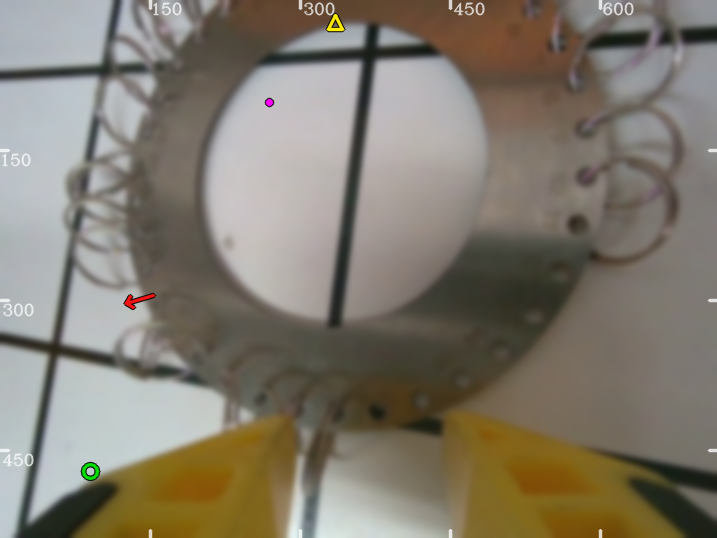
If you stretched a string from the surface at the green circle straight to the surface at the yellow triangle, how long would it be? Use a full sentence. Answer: The direct distance between the surface at the green circle and the surface at the yellow triangle works out to 15.8 cm.
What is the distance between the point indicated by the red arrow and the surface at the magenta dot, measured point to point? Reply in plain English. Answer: Straight-line distance, the point indicated by the red arrow to the surface at the magenta dot: 7.9 cm.
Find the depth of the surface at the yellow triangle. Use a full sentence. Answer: From the lens, the surface at the yellow triangle is about 12.9 cm away.
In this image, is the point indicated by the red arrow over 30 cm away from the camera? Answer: No
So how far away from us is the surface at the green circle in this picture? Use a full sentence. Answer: The distance between the lens and the surface at the green circle is 14.0 cm.
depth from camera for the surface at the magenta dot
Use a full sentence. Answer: The distance between the lens and the surface at the magenta dot is 13.5 cm.
